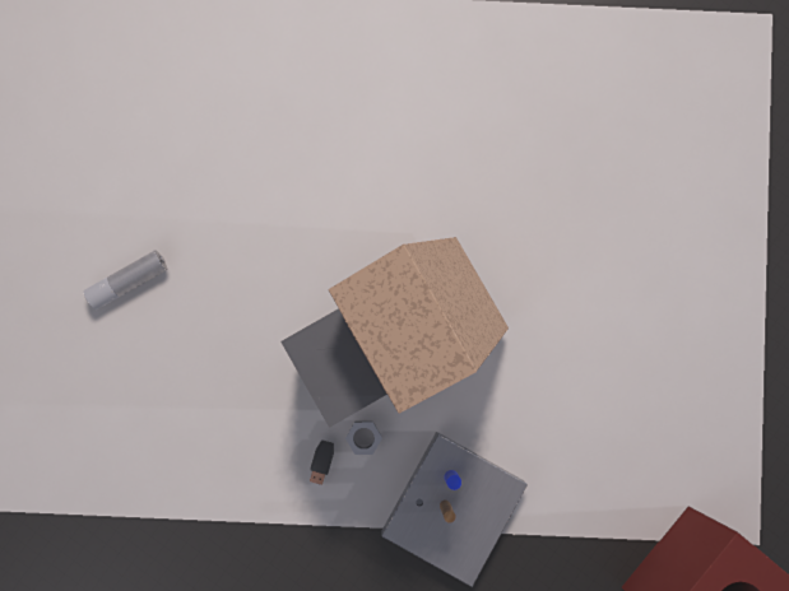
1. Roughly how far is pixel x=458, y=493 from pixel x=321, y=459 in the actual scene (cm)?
8.5
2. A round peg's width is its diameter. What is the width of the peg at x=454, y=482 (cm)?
0.9
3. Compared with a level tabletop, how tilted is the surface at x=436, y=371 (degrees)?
17
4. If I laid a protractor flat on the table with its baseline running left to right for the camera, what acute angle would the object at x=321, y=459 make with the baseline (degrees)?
74
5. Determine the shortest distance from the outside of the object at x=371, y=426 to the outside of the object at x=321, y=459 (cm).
0.8
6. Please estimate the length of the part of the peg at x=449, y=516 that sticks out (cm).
3.1
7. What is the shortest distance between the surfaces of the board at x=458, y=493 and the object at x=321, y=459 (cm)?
4.6
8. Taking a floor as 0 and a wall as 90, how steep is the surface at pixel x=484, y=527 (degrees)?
0
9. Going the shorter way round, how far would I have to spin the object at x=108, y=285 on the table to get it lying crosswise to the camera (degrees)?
30
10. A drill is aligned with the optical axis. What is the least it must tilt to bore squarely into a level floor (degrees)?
4
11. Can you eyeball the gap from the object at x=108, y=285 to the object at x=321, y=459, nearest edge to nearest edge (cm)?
14.1
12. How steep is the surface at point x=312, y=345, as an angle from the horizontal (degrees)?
0
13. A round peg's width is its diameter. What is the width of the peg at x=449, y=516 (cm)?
0.7
